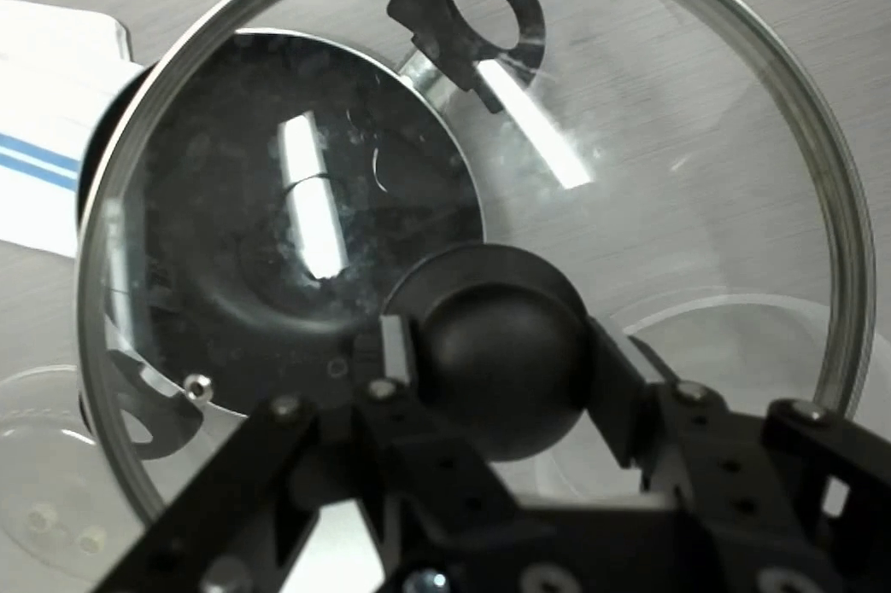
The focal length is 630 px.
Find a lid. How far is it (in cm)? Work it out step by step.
Location: (272, 223)
Endpoints: (79, 268), (847, 150)
Apparent span = sqrt((847 - 79)^2 + (268 - 150)^2) = 777 px
True span: about 24.7 cm
Depth = focal length * true span / apparent span = 630 * 24.7 / 777 = 20.0 cm
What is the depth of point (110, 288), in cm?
21.0
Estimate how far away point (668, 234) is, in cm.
45.8
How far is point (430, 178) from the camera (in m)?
0.207
